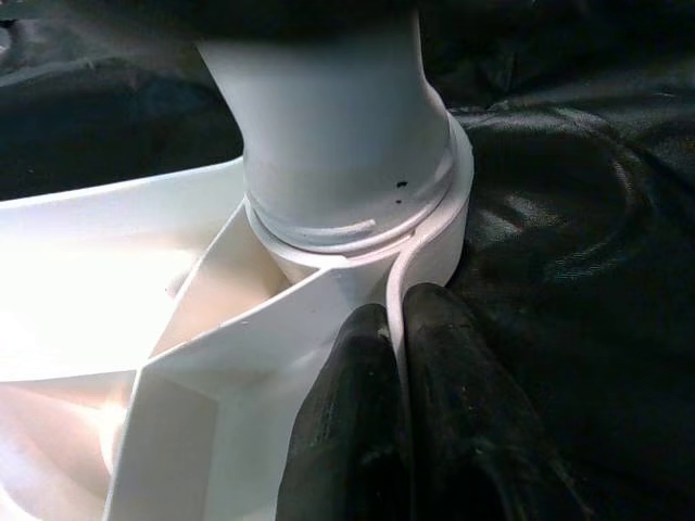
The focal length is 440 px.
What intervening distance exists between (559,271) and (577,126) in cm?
5.3

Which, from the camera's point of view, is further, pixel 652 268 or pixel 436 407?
pixel 652 268

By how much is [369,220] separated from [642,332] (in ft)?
0.239

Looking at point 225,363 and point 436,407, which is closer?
point 436,407

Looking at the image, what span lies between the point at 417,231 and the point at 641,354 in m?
0.062

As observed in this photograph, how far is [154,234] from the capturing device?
166 millimetres

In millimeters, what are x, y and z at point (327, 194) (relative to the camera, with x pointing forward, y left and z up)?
(86, 4, 13)

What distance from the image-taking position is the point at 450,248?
0.352ft

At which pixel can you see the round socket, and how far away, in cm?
(365,233), 9.2 cm

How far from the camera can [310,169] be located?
8.2 centimetres

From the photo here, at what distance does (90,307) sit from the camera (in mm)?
172

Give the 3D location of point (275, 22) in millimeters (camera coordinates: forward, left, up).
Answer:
(64, 11, 34)

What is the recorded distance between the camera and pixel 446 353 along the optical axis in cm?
6.8

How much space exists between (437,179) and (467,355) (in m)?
0.040

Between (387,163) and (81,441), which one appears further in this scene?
(81,441)

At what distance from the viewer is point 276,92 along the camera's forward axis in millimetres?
70

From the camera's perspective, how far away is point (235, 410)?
129 millimetres

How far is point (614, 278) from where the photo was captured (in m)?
0.114
